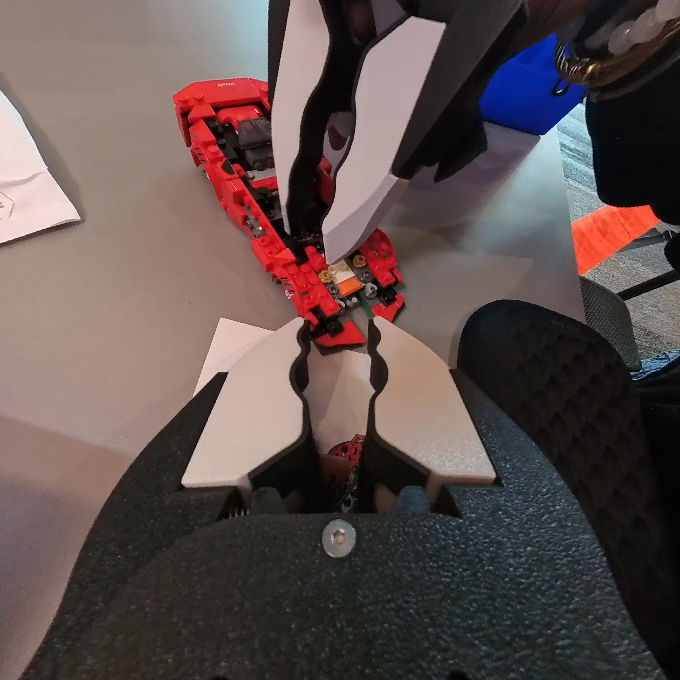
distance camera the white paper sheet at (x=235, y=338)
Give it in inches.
5.8 inches

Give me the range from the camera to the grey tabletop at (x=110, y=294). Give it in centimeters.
13.9 centimeters

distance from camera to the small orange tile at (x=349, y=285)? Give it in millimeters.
161 millimeters

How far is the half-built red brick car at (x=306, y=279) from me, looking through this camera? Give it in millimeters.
148 millimeters

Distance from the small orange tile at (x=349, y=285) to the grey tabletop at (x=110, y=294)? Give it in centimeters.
11.9 centimeters

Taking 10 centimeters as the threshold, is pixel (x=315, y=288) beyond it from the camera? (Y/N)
Y

